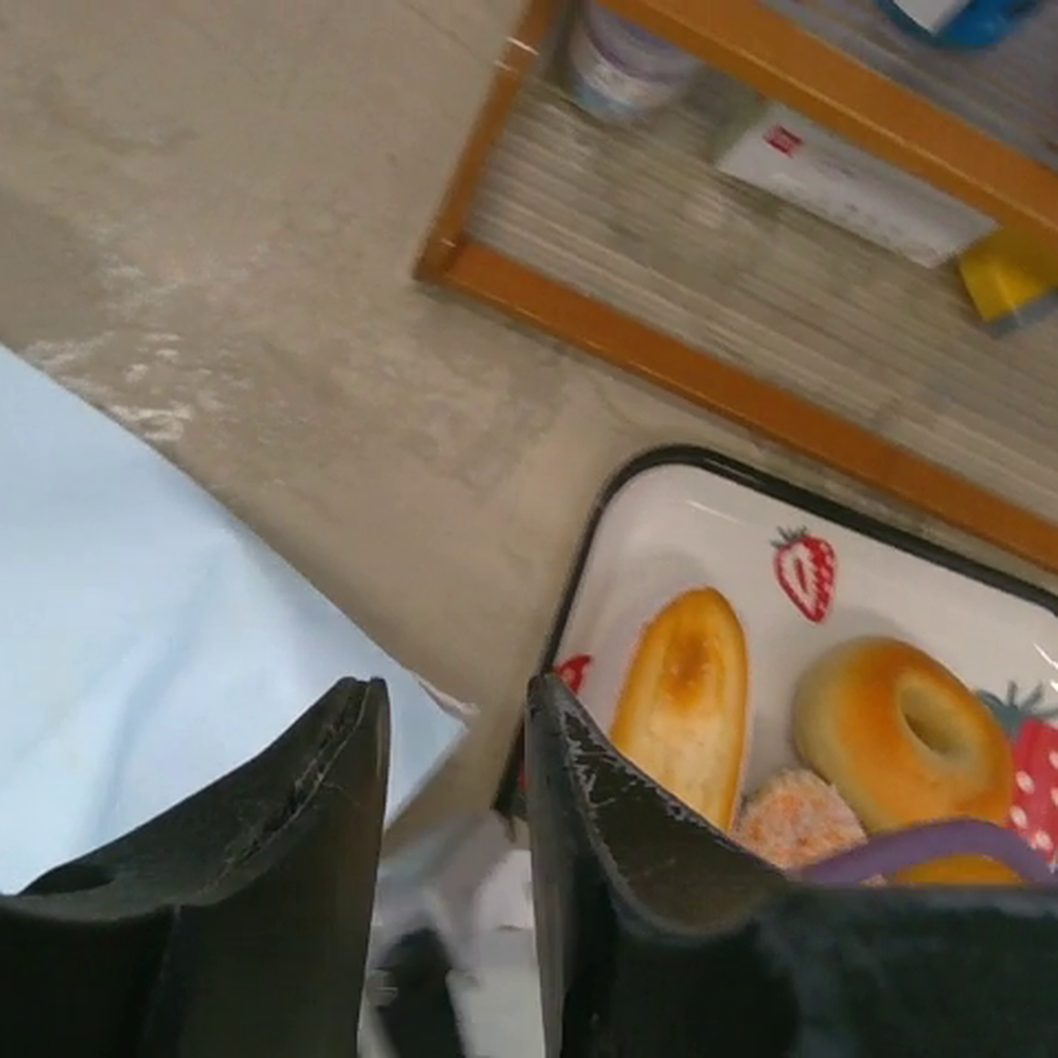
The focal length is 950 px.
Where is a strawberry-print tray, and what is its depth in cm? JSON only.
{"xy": [829, 578], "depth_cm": 42.9}
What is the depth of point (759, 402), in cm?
41.5
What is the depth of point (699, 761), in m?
0.361
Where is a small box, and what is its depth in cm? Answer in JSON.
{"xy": [783, 155], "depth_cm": 39.2}
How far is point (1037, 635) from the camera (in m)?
0.446
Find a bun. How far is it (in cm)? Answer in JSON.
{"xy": [679, 721], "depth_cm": 36.1}
